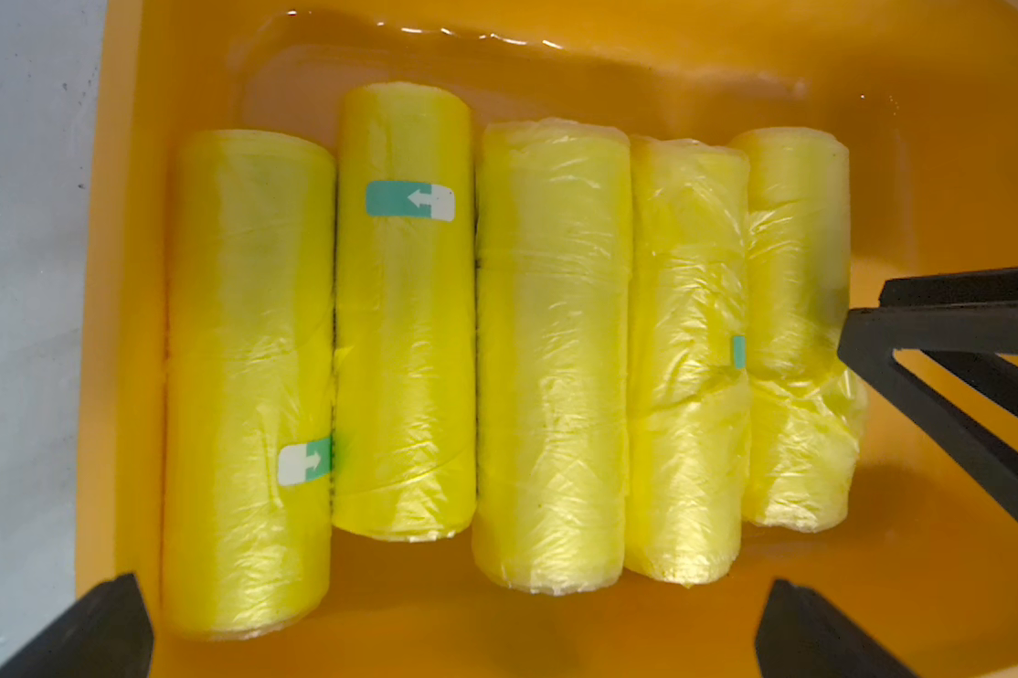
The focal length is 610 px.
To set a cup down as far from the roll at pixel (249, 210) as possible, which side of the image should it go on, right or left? right
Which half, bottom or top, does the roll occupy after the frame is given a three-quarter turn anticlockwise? top
